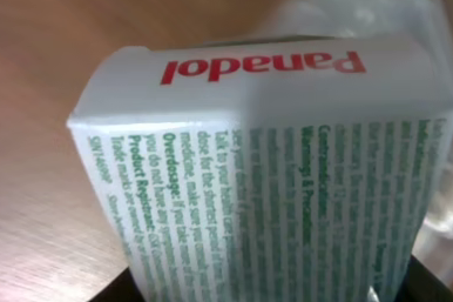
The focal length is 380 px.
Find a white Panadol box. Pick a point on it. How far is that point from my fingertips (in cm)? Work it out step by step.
Where the fingertips would meet: pixel (275, 238), depth ≈ 9.5 cm
White Panadol box: pixel (263, 148), depth ≈ 5.5 cm
Forward = object depth - fingertip depth = 5.5 - 9.5 = -4.0 cm
Right of the fingertips ≈ -0.1 cm
Down from the fingertips ≈ -2.7 cm
Straight-line distance = √(forward² + right² + down²) = √((-4.0)² + (-0.1)² + (-2.7)²) = 4.8 cm
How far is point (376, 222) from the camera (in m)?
0.06
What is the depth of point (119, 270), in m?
0.28
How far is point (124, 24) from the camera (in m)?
0.23
